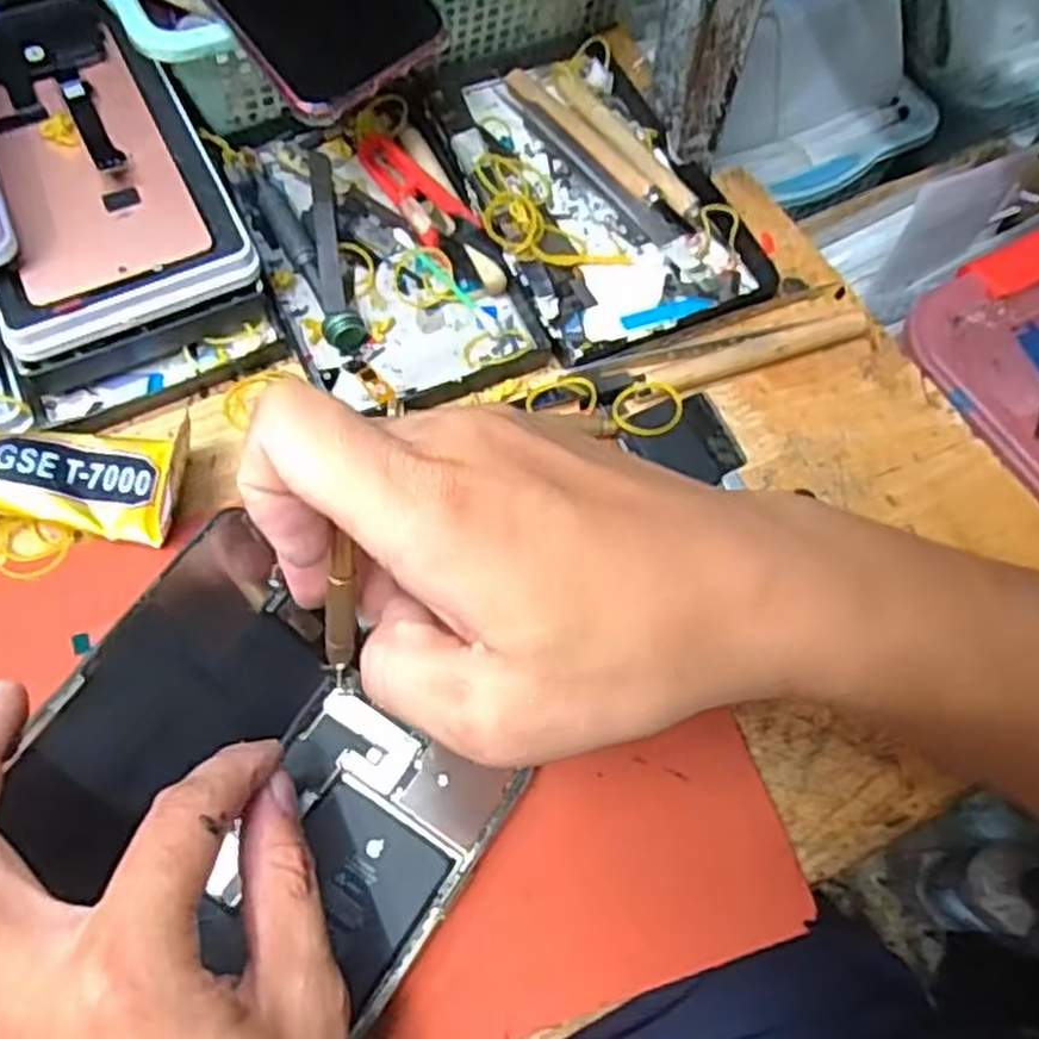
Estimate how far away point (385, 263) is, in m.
0.39
